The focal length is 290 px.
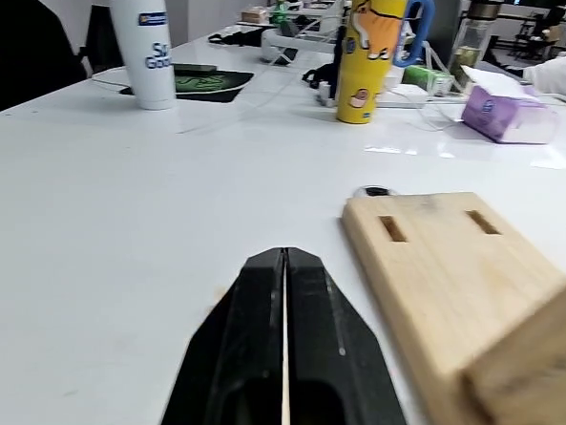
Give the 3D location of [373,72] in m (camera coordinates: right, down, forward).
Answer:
(0.147, -0.226, 0.493)

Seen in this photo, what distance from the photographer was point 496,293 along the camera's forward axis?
192mm

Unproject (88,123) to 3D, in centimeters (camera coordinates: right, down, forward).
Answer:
(-30.8, -13.9, 47.1)

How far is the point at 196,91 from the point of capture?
656mm

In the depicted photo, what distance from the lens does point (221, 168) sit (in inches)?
14.64

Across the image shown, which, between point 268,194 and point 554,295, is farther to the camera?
point 268,194

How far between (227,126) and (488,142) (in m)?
0.43

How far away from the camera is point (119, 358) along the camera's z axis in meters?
0.16

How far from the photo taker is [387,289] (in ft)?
0.64

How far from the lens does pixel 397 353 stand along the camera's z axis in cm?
17.5

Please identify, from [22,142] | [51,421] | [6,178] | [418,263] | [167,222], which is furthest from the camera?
[22,142]

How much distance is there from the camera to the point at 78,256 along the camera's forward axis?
233 mm

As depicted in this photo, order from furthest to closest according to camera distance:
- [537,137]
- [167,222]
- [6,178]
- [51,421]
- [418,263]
[537,137] > [6,178] > [167,222] > [418,263] > [51,421]

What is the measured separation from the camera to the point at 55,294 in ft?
0.66

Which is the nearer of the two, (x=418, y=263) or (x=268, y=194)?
(x=418, y=263)

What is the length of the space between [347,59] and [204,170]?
31.2cm

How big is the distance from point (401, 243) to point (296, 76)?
0.72 m

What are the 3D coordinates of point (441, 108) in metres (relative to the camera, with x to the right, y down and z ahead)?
(0.334, -0.217, 0.635)

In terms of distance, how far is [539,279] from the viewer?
8.08 inches

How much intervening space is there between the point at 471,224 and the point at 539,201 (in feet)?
0.53

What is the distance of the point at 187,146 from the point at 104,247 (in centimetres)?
21.7

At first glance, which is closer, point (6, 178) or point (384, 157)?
point (6, 178)

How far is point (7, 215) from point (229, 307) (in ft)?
1.05
